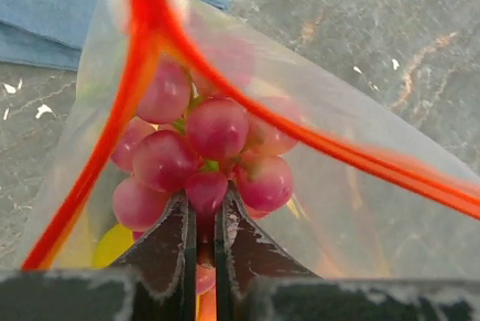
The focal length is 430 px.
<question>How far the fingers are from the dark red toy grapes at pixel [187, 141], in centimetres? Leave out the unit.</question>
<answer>3.1</answer>
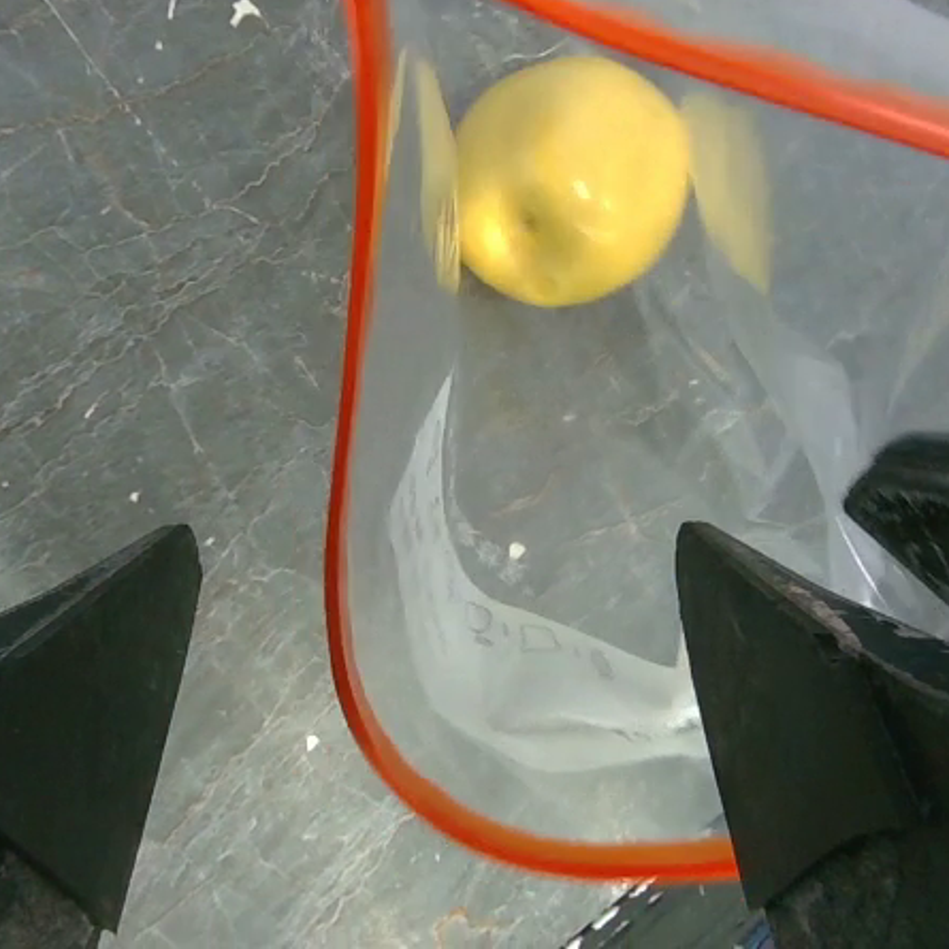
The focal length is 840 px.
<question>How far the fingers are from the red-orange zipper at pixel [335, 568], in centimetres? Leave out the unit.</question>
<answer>12.9</answer>
